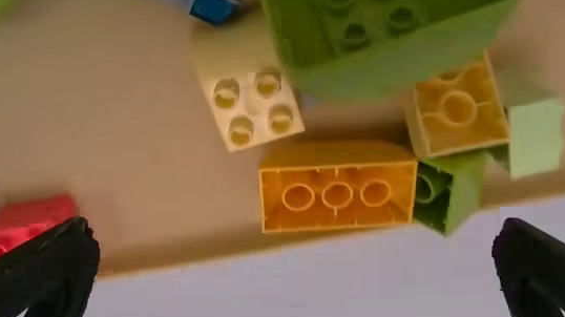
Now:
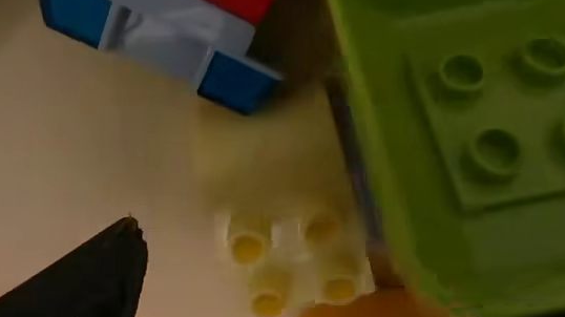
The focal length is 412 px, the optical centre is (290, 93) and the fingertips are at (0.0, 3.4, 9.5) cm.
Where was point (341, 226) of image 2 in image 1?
[279, 86]
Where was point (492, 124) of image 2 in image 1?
[352, 21]
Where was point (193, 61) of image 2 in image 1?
out of view
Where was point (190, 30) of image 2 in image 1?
out of view
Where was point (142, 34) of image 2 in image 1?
out of view
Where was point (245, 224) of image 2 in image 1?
[223, 87]
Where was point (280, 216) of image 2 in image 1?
[244, 82]
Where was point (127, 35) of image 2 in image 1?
out of view
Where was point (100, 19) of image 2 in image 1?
out of view
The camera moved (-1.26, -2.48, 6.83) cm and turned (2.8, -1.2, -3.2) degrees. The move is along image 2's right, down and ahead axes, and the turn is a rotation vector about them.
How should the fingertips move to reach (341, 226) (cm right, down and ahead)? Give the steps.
Match in image 1: (279, 86)
Lens distortion: small
Corrected for the turn = (279, 86) rotated by (-2.8, 1.2, 3.2) degrees = (287, 106)
Disparity in y = 106 - 226 = -120 px
Pixels from centre = 106 - 93 = 13 px
Depth = (focal length * move down - pixels from centre * move ahead) / disparity = (412 * (-2.48) - 13 * 6.83) / (-120) = (-1021.76 - 88.79) / (-120) = -1110.55 / (-120) = 9.3 cm
Right of the camera = (x - centre x) * depth / focal length = (341 - 290) * 9.3 / 412 = 1.2 cm
Down from the camera = (y - centre y) * depth / focal length = (226 - 93) * 9.3 / 412 = 3.0 cm
From the fingertips = (right, down, depth) - fingertips = (1.2, 3.0, 9.3) - (0.0, 3.4, 9.5) = (1.2, -0.4, -0.2) cm
Would the fingertips close on that exact spot? yes
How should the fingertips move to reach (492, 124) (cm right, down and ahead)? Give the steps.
Match in image 1: (352, 21)
Lens distortion: small
Corrected for the turn = (352, 21) rotated by (-2.8, 1.2, 3.2) degrees = (364, 45)
Disparity in x = 364 - 492 = -128 px
Pixels from centre = 364 - 290 = 74 px
Depth = (focal length * move right - pixels from centre * move ahead) / disparity = (412 * (-1.26) - 74 * 6.83) / (-128) = (-519.12 - 505.42) / (-128) = -1024.54 / (-128) = 8.0 cm
Right of the camera = (x - centre x) * depth / focal length = (492 - 290) * 8.0 / 412 = 3.9 cm
Down from the camera = (y - centre y) * depth / focal length = (124 - 93) * 8.0 / 412 = 0.6 cm
From the fingertips = (right, down, depth) - fingertips = (3.9, 0.6, 8.0) - (0.0, 3.4, 9.5) = (3.9, -2.8, -1.5) cm
Would the fingertips close on that exact spot? no
